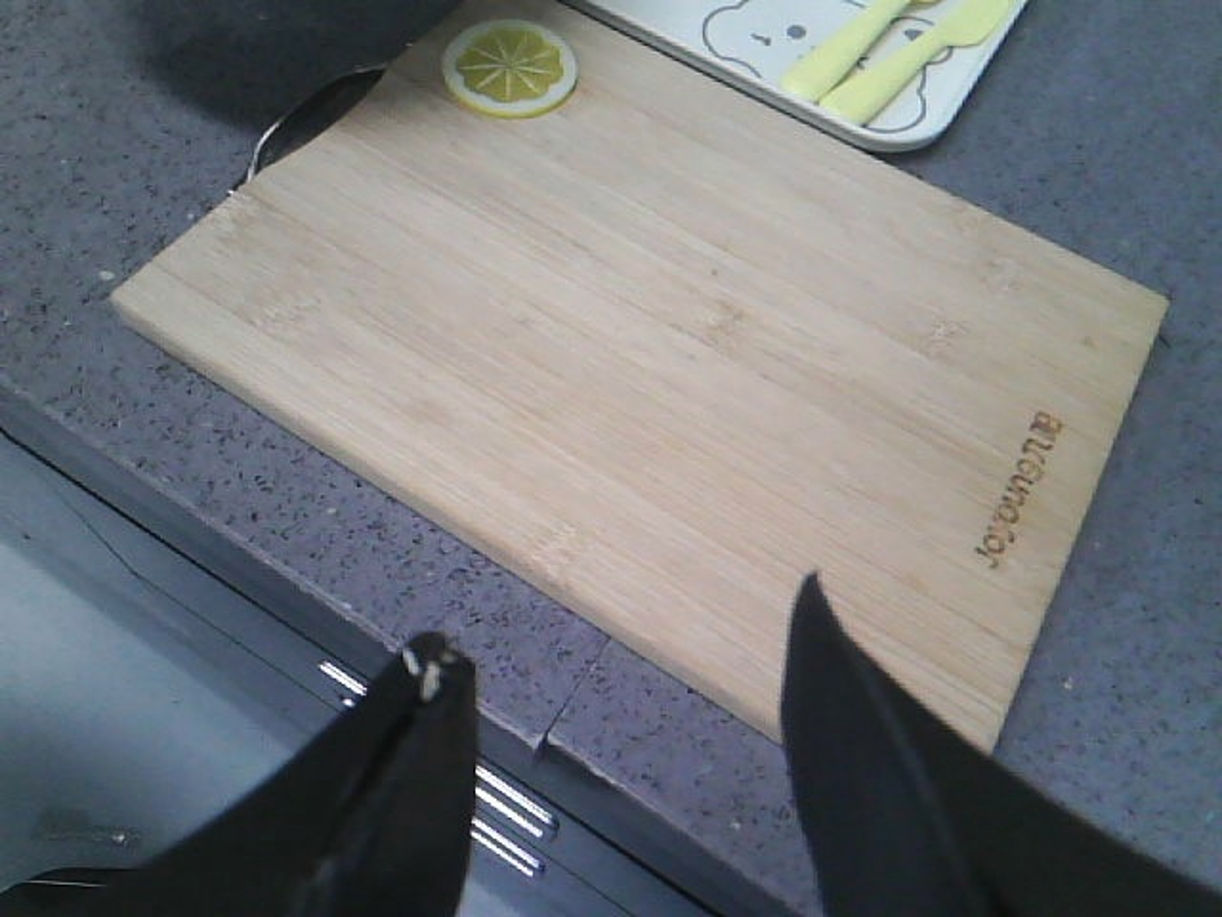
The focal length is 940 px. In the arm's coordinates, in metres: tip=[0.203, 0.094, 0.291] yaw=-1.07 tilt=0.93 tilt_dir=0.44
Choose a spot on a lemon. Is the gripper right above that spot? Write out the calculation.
Lemon: at (506, 67)
Where the gripper would land: (577, 881)
Offset right in the picture ≈ -0.033 m
Offset up in the picture ≈ 0.317 m
Picture right, in the arm's axes = (cos(yaw), sin(yaw)) = (cos(-1.07), sin(-1.07)) = (0.480, -0.877)
Picture up, in the arm's axes = (-sin(yaw), cos(yaw)) = (0.877, 0.480)
Move = offset right × picture right + offset up × picture up = -0.033 × (0.480, -0.877) + 0.317 × (0.877, 0.480) = (0.262, 0.181) m
New position = tip + move = (0.203, 0.094) + (0.262, 0.181) = (0.465, 0.275) m
Length of the move = √(0.262² + 0.181²) = 0.318 m
Lined up (within 0.02 m)? 0.318 ≥ 0.02, so no
